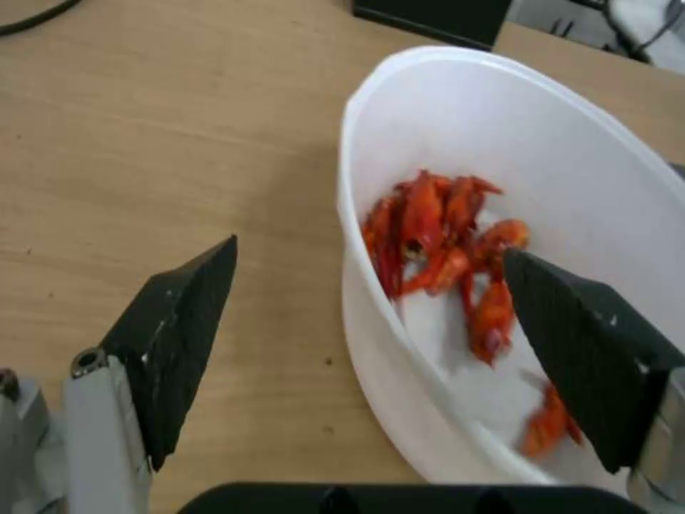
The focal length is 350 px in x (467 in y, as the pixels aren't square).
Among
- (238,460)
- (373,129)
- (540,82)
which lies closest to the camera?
(238,460)

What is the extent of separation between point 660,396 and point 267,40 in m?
0.382

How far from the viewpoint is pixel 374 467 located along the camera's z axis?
0.189 m

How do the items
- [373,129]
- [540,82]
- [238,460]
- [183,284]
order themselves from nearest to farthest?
[183,284] → [238,460] → [373,129] → [540,82]

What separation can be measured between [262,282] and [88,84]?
0.645 ft

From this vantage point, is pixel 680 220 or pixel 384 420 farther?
pixel 680 220

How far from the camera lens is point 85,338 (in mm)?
187

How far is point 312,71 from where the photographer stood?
35.8 centimetres

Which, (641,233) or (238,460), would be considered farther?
(641,233)

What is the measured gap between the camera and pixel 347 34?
1.346ft

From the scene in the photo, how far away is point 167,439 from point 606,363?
0.350 ft

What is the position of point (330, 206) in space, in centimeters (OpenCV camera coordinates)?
(-0.9, -3.0, 27.4)

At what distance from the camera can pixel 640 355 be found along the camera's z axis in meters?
0.074

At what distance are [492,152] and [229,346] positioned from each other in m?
0.212

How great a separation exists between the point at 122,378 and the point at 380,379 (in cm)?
11.4

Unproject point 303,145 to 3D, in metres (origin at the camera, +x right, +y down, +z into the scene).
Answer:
(-0.032, -0.073, 0.300)

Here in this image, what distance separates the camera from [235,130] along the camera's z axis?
29.0 cm

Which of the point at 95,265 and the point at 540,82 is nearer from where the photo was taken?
the point at 95,265

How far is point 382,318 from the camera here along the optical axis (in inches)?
4.99

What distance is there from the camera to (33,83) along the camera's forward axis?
263mm

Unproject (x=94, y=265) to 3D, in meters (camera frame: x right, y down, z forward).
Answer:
(-0.149, 0.003, 0.207)

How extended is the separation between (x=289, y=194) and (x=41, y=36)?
0.774ft

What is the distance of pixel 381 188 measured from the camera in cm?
24.7
